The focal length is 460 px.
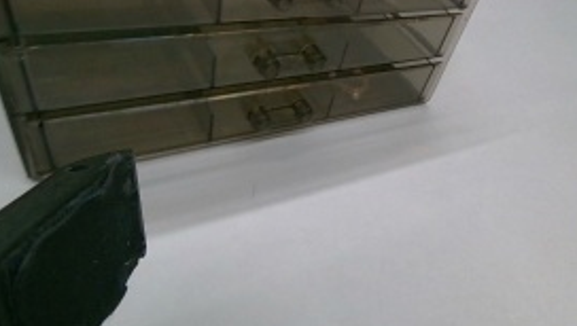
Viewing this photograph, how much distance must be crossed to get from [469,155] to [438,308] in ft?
0.373

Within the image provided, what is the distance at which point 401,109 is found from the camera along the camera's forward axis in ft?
0.977

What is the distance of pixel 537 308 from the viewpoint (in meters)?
0.210

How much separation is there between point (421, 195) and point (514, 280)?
63 mm

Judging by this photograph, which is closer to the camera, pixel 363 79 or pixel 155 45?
pixel 155 45

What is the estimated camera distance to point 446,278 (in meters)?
0.213

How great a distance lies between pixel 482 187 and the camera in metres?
0.261

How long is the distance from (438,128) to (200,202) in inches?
6.34

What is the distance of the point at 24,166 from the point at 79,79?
4.8 cm

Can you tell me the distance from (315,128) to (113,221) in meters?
0.198

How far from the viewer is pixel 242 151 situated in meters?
0.246

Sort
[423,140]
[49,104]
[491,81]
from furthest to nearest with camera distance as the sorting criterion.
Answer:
[491,81] → [423,140] → [49,104]

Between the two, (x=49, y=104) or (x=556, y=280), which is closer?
(x=49, y=104)

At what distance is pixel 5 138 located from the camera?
8.92 inches

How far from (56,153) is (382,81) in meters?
0.174

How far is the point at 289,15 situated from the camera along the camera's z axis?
20.8 centimetres

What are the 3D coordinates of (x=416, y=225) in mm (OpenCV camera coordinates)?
(66, 32, 232)

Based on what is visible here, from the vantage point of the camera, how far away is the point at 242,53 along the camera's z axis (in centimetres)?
21.2

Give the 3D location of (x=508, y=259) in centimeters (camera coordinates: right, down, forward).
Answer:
(11.4, 5.0, 22.7)

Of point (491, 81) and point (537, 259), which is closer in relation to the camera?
point (537, 259)

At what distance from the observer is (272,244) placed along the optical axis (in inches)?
8.26

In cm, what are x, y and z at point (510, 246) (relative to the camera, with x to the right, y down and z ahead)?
(11.8, 4.5, 23.3)

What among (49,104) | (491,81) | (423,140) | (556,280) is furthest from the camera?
(491,81)
